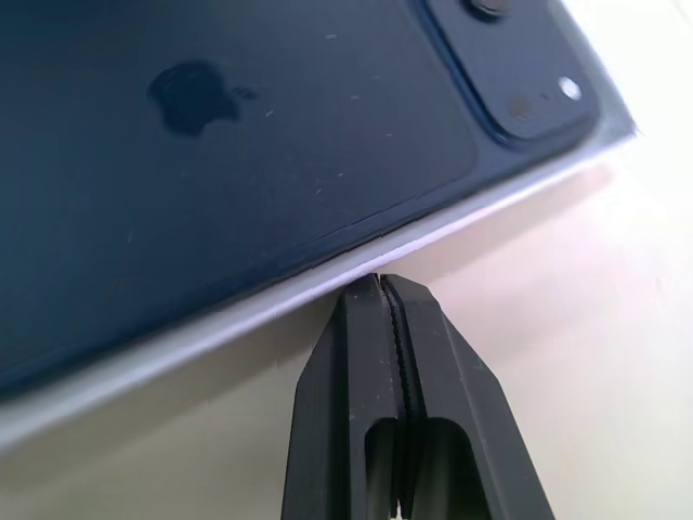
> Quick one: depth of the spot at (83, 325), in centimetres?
7.2 centimetres
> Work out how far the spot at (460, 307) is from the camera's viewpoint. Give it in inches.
4.3 inches
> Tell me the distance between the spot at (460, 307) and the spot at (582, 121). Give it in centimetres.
5.4 centimetres
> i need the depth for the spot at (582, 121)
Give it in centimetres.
10.3 centimetres
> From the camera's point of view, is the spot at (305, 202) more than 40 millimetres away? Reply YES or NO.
YES
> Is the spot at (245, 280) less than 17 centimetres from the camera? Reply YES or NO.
YES
